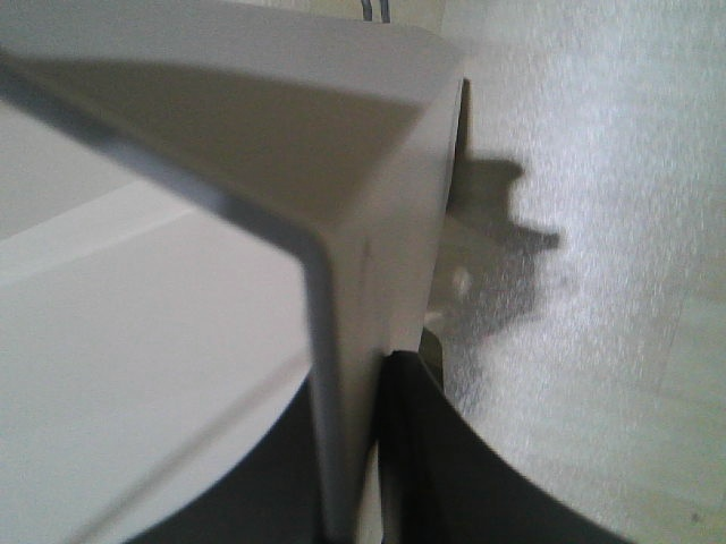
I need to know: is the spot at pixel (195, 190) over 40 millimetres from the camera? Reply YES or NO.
YES.
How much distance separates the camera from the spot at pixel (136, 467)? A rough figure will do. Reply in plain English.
Along the camera's viewing axis, the spot at pixel (136, 467) is 235 millimetres out.
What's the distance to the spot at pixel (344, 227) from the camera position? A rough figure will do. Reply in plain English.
The distance from the camera to the spot at pixel (344, 227) is 65 millimetres.
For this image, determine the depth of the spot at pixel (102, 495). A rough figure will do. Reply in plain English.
The depth at the spot at pixel (102, 495) is 219 millimetres.
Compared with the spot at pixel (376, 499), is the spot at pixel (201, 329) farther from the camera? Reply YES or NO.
YES.
